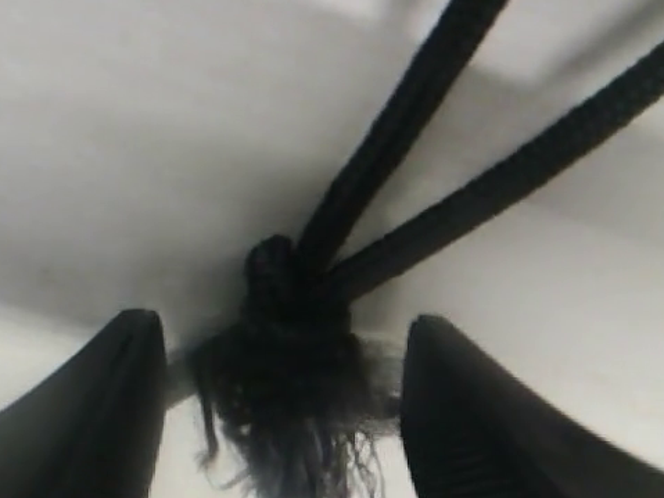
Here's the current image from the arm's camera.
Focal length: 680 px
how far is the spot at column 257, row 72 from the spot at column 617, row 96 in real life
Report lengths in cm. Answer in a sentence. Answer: As the crow flies, the spot at column 617, row 96 to the spot at column 257, row 72 is 5.6 centimeters.
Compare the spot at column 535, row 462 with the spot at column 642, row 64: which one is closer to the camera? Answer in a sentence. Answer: Comparing how far the spot at column 535, row 462 and the spot at column 642, row 64 are from the camera, the nearer is the spot at column 535, row 462.
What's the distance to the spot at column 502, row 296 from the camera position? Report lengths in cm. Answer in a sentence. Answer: The estimated depth of the spot at column 502, row 296 from the camera is 13.9 centimeters.
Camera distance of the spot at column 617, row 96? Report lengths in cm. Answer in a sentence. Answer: The spot at column 617, row 96 is at a depth of 10.9 centimeters.
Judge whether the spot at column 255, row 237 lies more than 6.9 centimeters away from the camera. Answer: Yes.
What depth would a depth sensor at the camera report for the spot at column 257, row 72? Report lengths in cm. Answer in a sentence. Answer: The camera's distance to the spot at column 257, row 72 comes out to 10.8 centimeters.
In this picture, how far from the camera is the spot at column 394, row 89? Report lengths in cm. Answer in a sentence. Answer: The camera is separated from the spot at column 394, row 89 by 11.0 centimeters.
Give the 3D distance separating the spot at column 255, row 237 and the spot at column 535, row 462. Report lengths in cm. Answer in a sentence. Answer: From the spot at column 255, row 237 to the spot at column 535, row 462 it is 6.6 centimeters.
